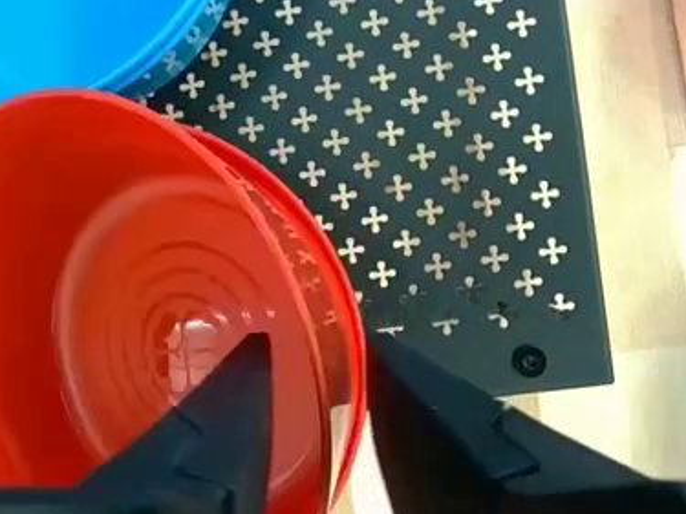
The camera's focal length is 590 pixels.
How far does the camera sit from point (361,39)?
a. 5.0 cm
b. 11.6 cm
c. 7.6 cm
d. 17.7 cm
d
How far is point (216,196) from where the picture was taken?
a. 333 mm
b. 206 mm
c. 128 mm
c
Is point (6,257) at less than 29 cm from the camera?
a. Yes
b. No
a
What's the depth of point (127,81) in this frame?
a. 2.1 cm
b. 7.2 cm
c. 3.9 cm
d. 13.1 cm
d
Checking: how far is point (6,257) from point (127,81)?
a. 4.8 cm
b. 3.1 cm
a
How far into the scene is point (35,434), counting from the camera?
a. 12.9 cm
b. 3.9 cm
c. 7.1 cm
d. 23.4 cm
a
